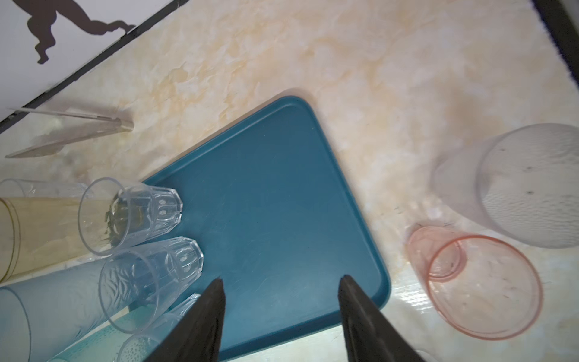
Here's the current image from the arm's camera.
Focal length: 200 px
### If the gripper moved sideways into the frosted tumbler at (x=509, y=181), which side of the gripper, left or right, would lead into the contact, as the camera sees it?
Right.

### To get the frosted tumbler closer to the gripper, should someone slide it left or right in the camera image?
Left.

